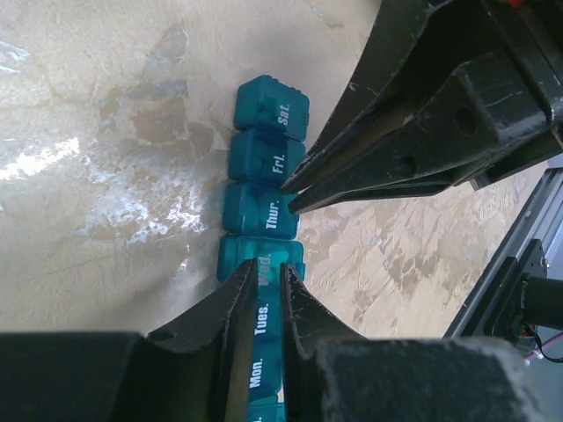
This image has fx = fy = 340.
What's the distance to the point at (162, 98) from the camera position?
17.3 cm
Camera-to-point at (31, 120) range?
14.0 cm
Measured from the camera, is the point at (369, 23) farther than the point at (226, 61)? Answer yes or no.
yes
